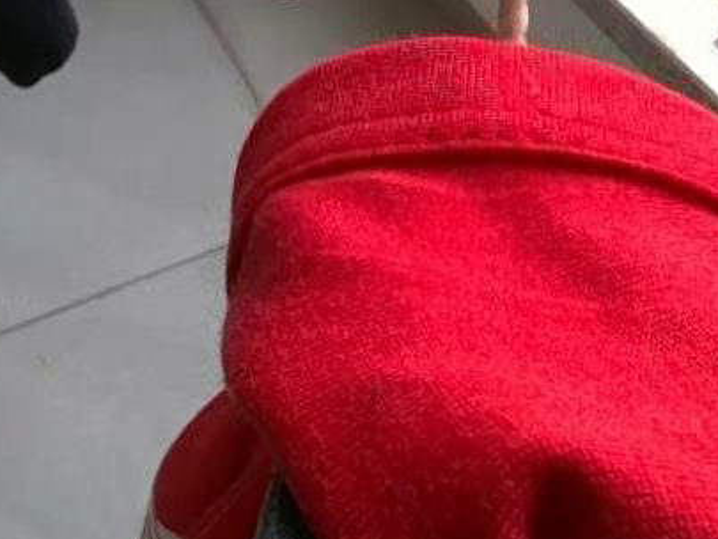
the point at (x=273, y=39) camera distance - 1.423m.
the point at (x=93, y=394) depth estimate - 1.115m.
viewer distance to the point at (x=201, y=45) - 1.433m.
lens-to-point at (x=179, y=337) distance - 1.148m.
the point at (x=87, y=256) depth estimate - 1.225m.
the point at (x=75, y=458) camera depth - 1.071m.
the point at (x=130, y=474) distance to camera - 1.059m.
